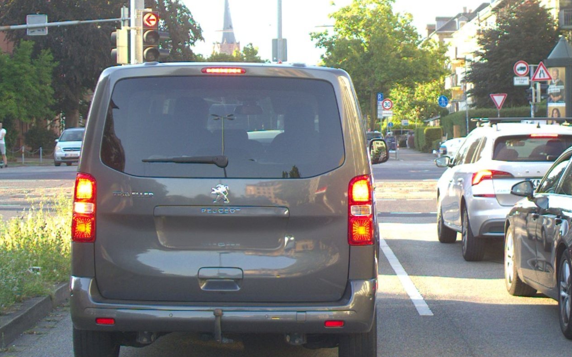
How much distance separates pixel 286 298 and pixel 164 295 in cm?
71

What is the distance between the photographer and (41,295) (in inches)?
492

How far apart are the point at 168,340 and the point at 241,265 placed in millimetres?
619

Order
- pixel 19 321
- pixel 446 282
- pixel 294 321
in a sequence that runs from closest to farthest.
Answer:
pixel 294 321
pixel 19 321
pixel 446 282

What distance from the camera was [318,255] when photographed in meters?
8.91

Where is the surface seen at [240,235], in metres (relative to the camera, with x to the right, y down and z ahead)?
(-0.26, 0.32, 8.92)

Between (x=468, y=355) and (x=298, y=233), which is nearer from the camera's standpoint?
(x=298, y=233)

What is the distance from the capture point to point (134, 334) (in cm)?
896

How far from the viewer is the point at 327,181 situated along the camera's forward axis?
29.2 ft

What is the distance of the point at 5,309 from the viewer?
11266 millimetres

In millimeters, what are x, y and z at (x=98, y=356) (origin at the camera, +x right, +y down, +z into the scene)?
(-1120, 1061, 9346)

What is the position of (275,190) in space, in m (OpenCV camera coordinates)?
(-0.06, 0.07, 8.89)

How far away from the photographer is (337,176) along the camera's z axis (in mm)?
8945

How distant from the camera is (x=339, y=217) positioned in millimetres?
8938

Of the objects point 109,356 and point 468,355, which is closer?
point 109,356

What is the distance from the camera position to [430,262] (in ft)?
56.8

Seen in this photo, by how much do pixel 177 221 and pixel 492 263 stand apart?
8846 mm

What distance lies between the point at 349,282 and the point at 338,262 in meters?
0.14

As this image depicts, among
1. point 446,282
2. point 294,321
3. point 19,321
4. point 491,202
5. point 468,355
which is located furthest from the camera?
point 491,202

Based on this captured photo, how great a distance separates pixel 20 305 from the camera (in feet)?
38.7

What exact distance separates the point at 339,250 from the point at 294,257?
0.87ft

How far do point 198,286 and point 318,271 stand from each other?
697mm

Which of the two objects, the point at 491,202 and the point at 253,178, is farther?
the point at 491,202
